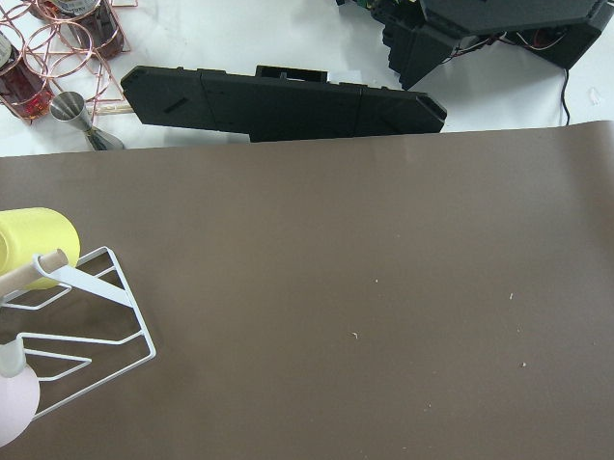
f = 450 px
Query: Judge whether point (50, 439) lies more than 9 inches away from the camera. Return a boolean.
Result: true
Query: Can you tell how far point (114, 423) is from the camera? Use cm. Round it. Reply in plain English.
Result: In this image, the depth of point (114, 423) is roughly 45 centimeters.
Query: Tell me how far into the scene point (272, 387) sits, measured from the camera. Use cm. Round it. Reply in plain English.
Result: Point (272, 387) appears at a camera distance of 46 centimeters.
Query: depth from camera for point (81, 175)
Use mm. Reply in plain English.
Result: The camera sees point (81, 175) at a depth of 524 millimeters.
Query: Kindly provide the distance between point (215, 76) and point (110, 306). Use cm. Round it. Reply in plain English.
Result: Going straight from point (215, 76) to point (110, 306) covers 28 centimeters.
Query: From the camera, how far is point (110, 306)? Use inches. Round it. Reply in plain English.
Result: Point (110, 306) appears at a camera distance of 19 inches.
